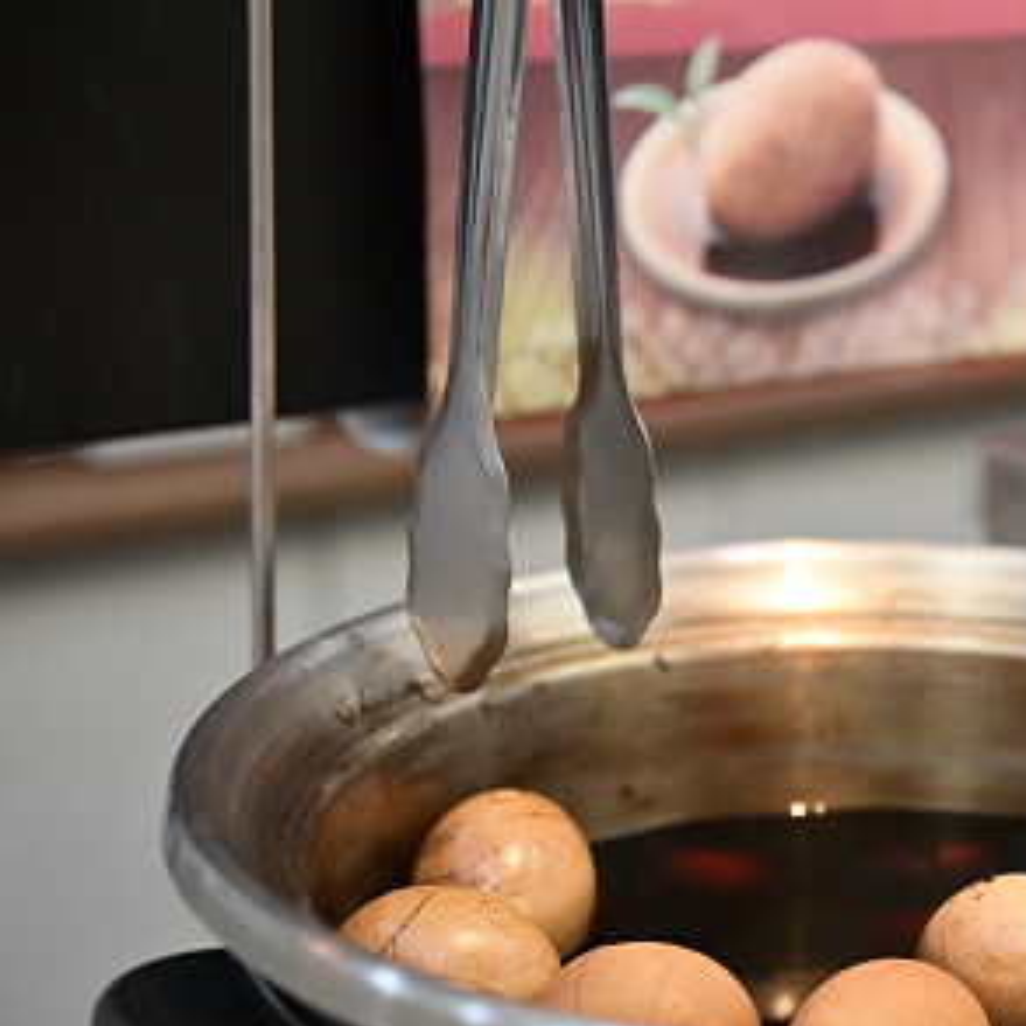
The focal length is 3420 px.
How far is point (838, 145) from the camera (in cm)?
138.9
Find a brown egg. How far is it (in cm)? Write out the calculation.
Position in the image: (456, 940)
Endpoints: (355, 912), (555, 964)
Span in the image = √((555 - 355)² + (964 - 912)²) = 207 px
Physical span ≈ 5.6 cm
Distance from the camera = focal length · physical span / span in the image = 3420 · 5.6 / 207 = 92.5 cm
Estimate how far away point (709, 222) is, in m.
1.37
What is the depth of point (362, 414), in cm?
131.8
